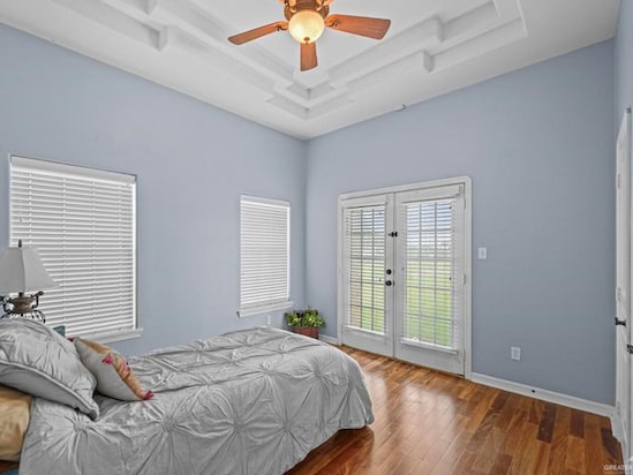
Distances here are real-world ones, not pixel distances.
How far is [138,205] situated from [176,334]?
1404mm

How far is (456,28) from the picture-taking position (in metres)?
2.97

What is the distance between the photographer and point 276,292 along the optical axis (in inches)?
188

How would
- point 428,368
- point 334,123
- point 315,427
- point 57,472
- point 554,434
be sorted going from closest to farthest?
point 57,472
point 315,427
point 554,434
point 428,368
point 334,123

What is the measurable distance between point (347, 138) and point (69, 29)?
320 cm

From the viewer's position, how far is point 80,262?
2.92 metres

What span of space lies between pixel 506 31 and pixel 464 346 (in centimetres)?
293

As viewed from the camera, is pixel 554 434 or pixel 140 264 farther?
pixel 140 264

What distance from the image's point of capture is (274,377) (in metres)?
2.04

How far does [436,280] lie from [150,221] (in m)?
3.11

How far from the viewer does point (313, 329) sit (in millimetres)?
4737

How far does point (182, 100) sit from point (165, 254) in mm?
1687

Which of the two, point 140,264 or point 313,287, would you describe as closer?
point 140,264

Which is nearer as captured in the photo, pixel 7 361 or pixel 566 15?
pixel 7 361

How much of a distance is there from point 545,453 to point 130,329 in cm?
347

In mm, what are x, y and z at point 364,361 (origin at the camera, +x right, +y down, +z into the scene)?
(574, 1492, 4137)

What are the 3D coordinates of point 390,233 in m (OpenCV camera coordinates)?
(0.90, -0.05, 4.24)

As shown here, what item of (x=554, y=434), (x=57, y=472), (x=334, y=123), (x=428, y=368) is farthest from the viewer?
(x=334, y=123)

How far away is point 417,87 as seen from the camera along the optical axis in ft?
12.0

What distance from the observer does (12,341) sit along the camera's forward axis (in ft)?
4.39

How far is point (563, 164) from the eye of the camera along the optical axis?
308 cm

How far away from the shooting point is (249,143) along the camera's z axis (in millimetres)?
4420

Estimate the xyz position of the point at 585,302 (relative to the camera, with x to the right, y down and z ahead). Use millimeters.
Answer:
(2249, 548, 2976)
